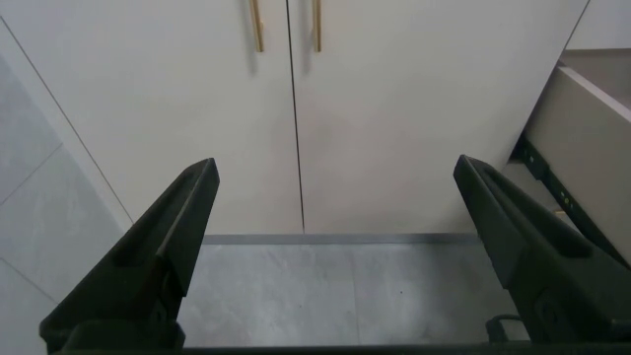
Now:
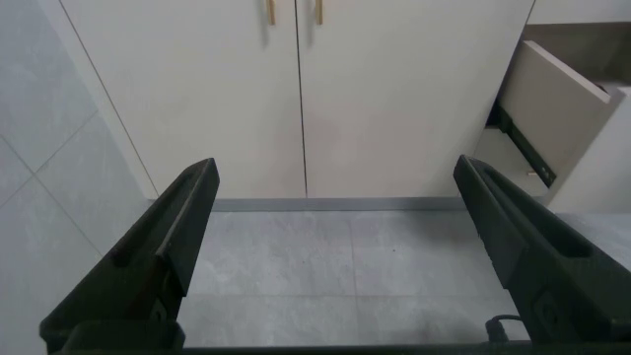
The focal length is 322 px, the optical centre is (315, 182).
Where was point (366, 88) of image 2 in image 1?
[372, 120]
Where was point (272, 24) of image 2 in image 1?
[260, 50]
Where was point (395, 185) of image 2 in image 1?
[404, 221]
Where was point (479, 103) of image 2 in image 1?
[503, 136]
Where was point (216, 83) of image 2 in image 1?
[197, 115]
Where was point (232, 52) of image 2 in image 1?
[214, 82]
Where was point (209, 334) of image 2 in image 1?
out of view
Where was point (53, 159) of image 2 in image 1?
[1, 210]
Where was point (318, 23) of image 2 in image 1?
[316, 48]
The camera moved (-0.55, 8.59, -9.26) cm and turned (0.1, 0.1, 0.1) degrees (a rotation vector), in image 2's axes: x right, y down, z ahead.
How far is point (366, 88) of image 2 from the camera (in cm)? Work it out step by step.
In image 1: (372, 120)
Lens distortion: small
With the camera's turn undone = (372, 120) rotated by (-0.1, -0.1, -0.1) degrees = (371, 121)
Disparity in y = 121 - 88 = 33 px
Pixels from centre = 121 - 182 = -61 px
Depth = (focal length * move down - pixels from centre * move ahead) / disparity = (322 * 8.59 - (-61) * (-9.26)) / 33 = (2765.98 - 564.86) / 33 = 2201.12 / 33 = 66.7 cm
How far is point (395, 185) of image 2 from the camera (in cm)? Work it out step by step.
In image 1: (404, 221)
Lens distortion: small
With the camera's turn undone = (404, 221) rotated by (-0.1, -0.1, -0.1) degrees = (403, 221)
Disparity in y = 221 - 185 = 36 px
Pixels from centre = 221 - 182 = 39 px
Depth = (focal length * move down - pixels from centre * move ahead) / disparity = (322 * 8.59 - 39 * (-9.26)) / 36 = (2765.98 - (-361.14)) / 36 = 3127.12 / 36 = 86.9 cm
